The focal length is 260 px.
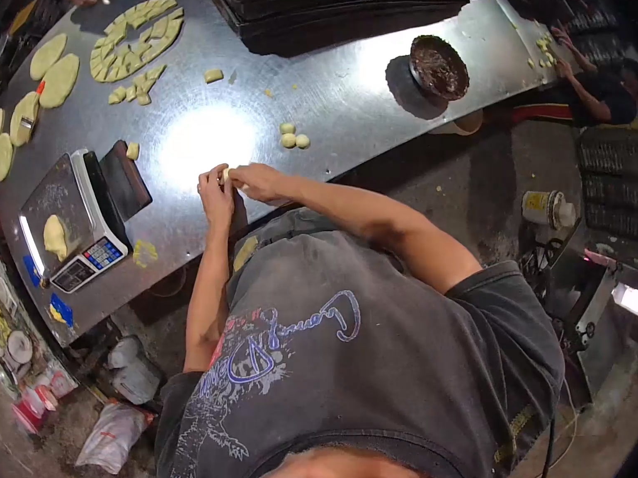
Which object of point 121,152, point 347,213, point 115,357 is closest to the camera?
point 347,213

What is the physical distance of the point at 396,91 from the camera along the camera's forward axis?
0.594 metres

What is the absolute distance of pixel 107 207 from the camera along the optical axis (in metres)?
0.520

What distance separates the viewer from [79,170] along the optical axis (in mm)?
416

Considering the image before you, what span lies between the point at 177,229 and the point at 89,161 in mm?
373

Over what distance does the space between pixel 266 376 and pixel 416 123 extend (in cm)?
69.8

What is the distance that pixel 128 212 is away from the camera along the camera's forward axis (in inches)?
20.82

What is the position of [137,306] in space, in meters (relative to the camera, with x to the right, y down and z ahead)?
(-1.250, 0.471, 1.394)

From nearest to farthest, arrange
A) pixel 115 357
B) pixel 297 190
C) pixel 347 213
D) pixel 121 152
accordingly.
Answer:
pixel 347 213 → pixel 297 190 → pixel 121 152 → pixel 115 357

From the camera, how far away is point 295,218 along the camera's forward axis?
1.530ft

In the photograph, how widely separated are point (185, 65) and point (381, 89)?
526 mm

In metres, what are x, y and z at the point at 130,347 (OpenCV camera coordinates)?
(-1.178, 0.688, 1.172)

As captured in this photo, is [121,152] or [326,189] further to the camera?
[121,152]

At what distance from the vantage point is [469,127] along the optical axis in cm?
109.0

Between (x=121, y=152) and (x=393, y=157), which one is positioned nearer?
(x=121, y=152)

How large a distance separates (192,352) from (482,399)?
0.382m

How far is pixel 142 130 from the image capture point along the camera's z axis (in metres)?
0.506

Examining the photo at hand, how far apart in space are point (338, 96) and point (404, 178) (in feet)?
3.537

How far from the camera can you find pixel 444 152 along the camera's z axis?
1545 mm

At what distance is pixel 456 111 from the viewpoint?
646 millimetres

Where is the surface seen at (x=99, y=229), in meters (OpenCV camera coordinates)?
(-0.540, -0.029, 0.457)

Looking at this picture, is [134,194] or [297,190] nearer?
[297,190]

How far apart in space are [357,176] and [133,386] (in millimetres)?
1990
